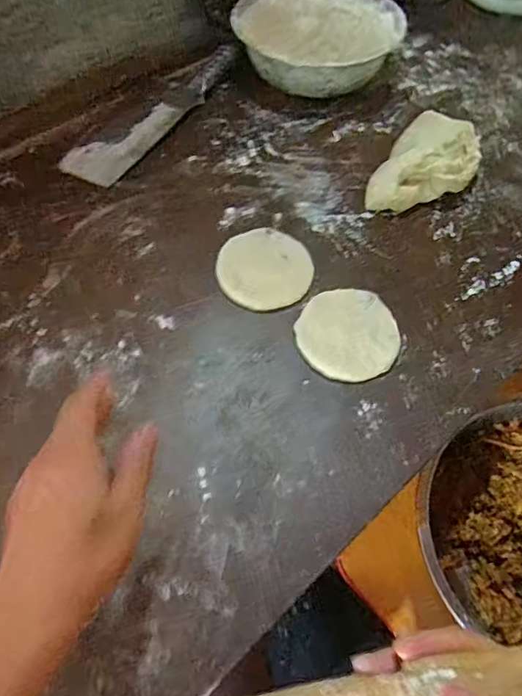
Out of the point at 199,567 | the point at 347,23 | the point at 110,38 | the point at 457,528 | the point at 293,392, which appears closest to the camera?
the point at 199,567

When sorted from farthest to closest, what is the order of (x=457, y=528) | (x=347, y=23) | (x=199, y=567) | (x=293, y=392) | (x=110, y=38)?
(x=347, y=23)
(x=110, y=38)
(x=457, y=528)
(x=293, y=392)
(x=199, y=567)

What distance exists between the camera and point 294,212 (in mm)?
600

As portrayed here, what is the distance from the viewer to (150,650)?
0.363 m

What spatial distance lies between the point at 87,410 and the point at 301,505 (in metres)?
0.198

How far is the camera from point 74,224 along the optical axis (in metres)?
0.570

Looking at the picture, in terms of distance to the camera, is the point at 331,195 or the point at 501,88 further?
the point at 501,88

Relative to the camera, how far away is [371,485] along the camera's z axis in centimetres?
43.3

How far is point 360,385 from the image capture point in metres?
0.482

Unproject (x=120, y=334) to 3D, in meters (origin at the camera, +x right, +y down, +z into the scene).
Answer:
(-0.136, -0.013, 0.502)

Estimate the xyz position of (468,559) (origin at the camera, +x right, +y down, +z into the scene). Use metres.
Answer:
(0.232, 0.237, 0.560)

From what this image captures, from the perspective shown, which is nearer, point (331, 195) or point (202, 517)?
point (202, 517)

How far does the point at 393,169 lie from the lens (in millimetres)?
593

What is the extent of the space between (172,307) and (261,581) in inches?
10.80

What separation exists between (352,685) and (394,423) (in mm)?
227

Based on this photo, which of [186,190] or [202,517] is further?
[186,190]

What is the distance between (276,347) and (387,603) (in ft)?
1.017

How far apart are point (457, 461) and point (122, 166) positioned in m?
0.530

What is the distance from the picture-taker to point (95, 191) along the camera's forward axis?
1.969 feet

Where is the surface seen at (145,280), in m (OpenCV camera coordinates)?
(-0.120, -0.069, 0.538)

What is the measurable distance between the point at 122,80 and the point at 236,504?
0.571m

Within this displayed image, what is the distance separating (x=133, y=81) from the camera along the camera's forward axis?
2.294 feet

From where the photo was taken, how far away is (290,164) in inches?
25.26
